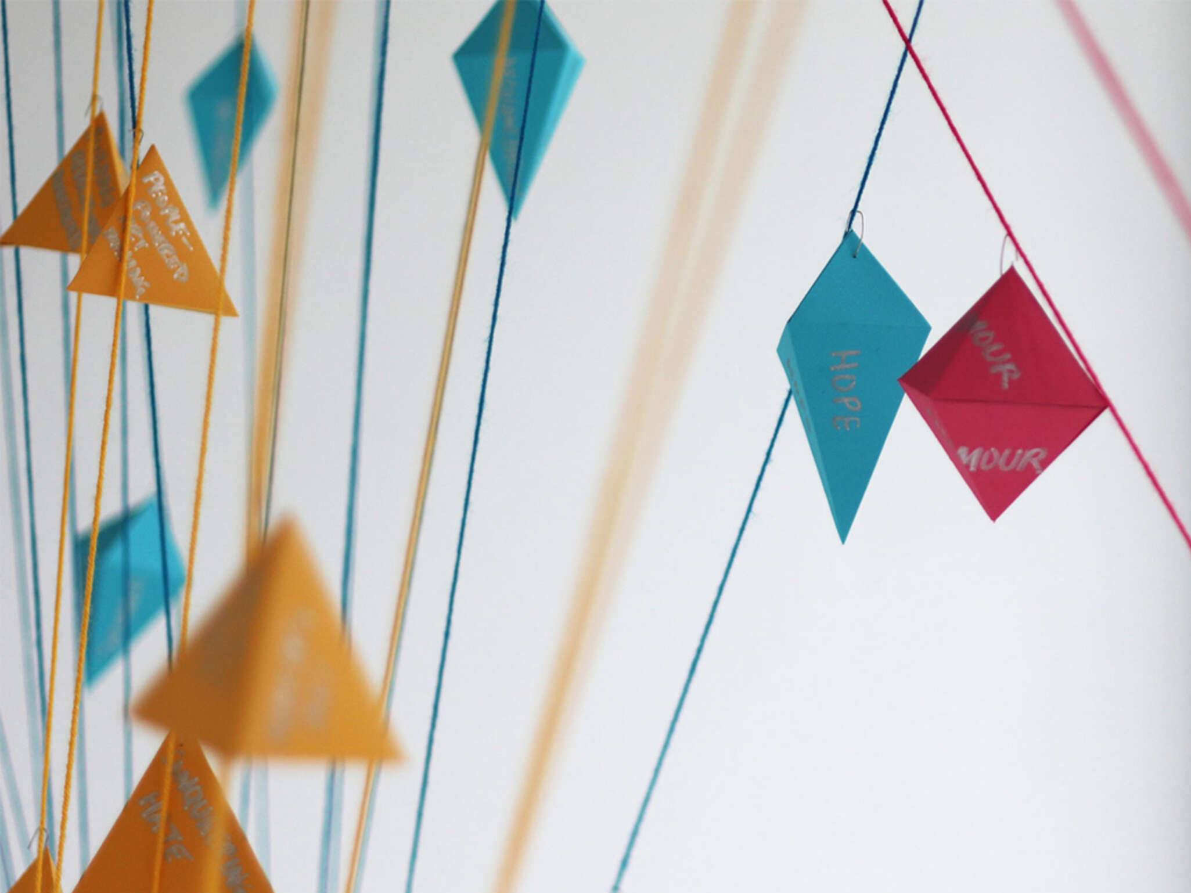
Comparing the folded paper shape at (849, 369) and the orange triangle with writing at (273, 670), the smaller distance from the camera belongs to the orange triangle with writing.
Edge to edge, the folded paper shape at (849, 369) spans four centimetres.
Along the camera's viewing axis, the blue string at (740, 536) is fifty-two centimetres out.
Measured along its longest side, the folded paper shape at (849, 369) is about ten centimetres.
